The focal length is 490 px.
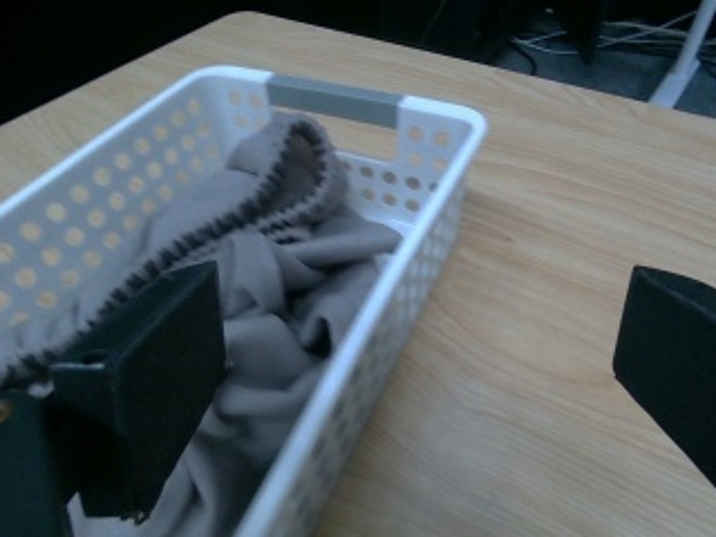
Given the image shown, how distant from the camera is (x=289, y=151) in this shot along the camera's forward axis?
19.3 centimetres

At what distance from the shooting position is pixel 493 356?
224 mm

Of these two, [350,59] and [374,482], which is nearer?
[374,482]

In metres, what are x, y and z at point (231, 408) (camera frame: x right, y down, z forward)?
(-0.040, 0.044, 0.154)

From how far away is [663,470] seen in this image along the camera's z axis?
0.604 feet

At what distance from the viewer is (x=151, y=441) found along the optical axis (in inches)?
2.73

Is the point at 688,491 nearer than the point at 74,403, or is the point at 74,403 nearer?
the point at 74,403

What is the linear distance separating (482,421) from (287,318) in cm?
9.5

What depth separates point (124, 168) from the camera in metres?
0.251

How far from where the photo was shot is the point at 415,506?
184 millimetres

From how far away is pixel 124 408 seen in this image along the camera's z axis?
0.063 meters

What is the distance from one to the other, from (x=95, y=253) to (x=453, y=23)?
4.464ft

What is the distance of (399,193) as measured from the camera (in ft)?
0.897

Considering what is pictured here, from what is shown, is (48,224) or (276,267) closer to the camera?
(276,267)

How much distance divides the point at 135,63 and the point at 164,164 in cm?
26.9

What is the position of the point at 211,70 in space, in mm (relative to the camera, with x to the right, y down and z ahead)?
(-84, -114, 281)

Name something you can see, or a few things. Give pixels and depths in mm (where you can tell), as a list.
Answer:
- bare worktop (558, 291): 247 mm
- grey cloth (276, 278): 161 mm
- grey handle (334, 99): 254 mm
- basket (421, 256)

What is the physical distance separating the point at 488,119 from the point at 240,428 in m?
0.295
